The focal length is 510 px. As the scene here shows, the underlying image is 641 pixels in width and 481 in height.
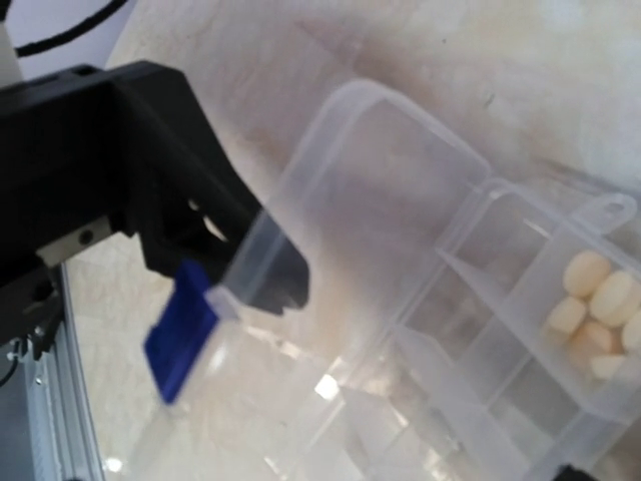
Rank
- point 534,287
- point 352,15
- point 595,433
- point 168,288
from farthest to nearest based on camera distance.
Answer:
point 168,288 > point 352,15 > point 534,287 > point 595,433

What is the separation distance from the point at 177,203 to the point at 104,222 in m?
0.033

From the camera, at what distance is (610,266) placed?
11.5 cm

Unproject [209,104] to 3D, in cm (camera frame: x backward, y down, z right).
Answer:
(-31.7, -8.7, -6.7)

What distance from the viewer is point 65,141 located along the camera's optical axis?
0.133 metres

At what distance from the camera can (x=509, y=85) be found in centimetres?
15.2

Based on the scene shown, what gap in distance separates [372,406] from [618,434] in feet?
0.250

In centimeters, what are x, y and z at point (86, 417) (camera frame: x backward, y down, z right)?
(-34.3, 12.9, -16.7)

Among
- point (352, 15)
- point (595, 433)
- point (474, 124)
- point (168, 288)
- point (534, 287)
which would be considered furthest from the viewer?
point (168, 288)

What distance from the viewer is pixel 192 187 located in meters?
0.131

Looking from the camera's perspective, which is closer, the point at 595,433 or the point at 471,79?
the point at 595,433

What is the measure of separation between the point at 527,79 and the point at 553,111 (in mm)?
16

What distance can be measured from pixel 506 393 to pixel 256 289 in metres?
0.071

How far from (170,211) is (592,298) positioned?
12.2cm

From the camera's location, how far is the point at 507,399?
0.417ft

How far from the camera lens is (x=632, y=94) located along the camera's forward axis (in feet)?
0.397

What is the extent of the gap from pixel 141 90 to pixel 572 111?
121mm

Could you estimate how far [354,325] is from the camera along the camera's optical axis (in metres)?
0.175

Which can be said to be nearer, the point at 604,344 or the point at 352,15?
the point at 604,344

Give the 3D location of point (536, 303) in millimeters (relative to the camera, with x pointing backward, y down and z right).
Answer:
(-128, 16, 58)

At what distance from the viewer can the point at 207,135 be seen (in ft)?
0.443

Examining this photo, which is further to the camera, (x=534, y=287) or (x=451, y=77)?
(x=451, y=77)

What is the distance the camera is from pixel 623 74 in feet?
0.407
